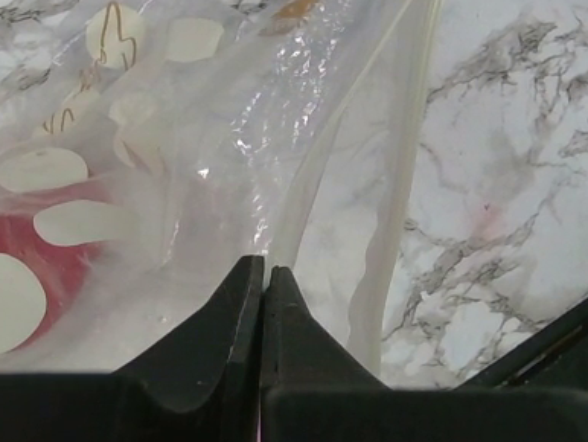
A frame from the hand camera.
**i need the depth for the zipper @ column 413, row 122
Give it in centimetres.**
40.9 centimetres

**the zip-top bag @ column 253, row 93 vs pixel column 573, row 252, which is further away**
Pixel column 573, row 252

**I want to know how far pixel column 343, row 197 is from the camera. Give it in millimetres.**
392 millimetres

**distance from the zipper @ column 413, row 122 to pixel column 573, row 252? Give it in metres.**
0.176 metres

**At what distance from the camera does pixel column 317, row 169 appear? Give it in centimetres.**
38.4 centimetres

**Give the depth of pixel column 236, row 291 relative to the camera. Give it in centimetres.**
11.8 centimetres

